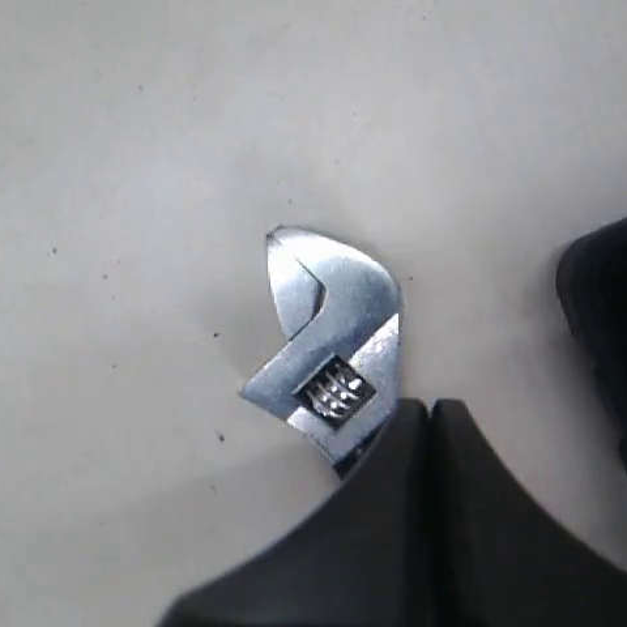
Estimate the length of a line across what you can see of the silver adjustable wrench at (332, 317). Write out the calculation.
Real span ≈ 5.5 cm
Endpoints: (312, 439), (345, 245)
Apparent span = √((345 − 312)² + (439 − 245)²) = 197 px
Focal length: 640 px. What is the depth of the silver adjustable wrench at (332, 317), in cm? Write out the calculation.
Depth = focal length × real span / apparent span = 640 × 5.5 / 197 = 17.9 cm
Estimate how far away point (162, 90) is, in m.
0.17
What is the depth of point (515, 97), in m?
0.17
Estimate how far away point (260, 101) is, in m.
0.17
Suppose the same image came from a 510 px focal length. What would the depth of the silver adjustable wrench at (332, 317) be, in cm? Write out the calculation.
Depth = focal length × real span / apparent span = 510 × 5.5 / 197 = 14.2 cm
